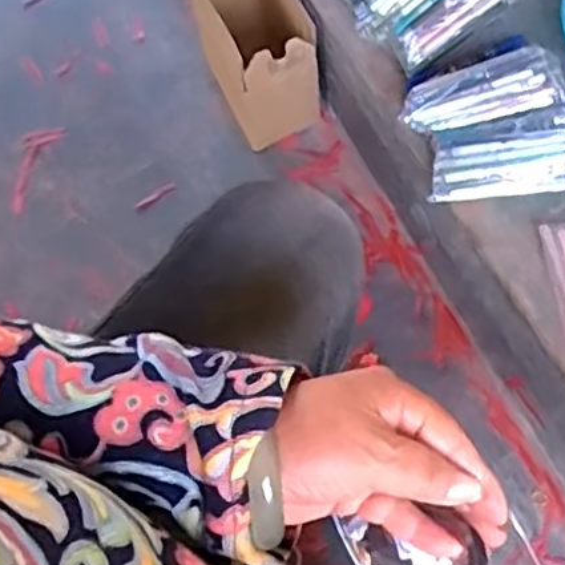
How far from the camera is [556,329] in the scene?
71.8 centimetres

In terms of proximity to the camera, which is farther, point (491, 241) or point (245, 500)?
point (491, 241)

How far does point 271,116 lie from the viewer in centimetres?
99.6

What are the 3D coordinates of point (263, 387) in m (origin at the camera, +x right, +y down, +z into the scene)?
(-0.007, 0.043, 0.315)

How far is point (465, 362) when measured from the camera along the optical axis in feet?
2.994

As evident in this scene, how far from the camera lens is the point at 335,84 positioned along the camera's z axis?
3.315 ft

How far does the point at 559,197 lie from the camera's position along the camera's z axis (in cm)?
77.4

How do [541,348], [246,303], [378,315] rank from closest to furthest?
1. [246,303]
2. [541,348]
3. [378,315]

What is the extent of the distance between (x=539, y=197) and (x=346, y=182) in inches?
12.33

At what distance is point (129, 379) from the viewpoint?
0.320 m

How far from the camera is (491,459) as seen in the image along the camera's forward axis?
0.850 meters

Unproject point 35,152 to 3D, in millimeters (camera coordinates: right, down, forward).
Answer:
(-355, -189, 1089)

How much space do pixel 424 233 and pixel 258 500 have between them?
2.032 ft

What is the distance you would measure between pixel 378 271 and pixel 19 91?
60.2cm

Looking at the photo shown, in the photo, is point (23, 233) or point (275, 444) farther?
point (23, 233)

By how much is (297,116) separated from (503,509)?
748 mm

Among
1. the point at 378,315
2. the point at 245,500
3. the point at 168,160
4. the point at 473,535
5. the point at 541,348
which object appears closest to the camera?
the point at 245,500

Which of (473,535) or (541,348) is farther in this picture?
(541,348)

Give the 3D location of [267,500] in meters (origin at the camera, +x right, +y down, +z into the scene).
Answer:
(-0.006, 0.089, 0.318)

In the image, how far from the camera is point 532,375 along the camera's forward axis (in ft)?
2.453

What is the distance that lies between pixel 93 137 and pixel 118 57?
0.150 meters

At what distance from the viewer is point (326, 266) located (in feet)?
1.584

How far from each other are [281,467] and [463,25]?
25.29 inches
